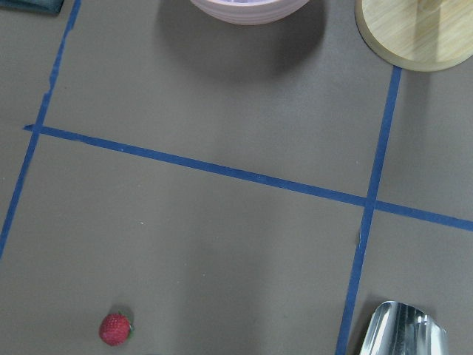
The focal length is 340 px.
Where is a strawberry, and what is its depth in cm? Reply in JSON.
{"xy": [116, 328], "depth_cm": 35.2}
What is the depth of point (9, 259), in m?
0.397
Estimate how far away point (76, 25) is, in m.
0.429
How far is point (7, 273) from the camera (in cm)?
39.5
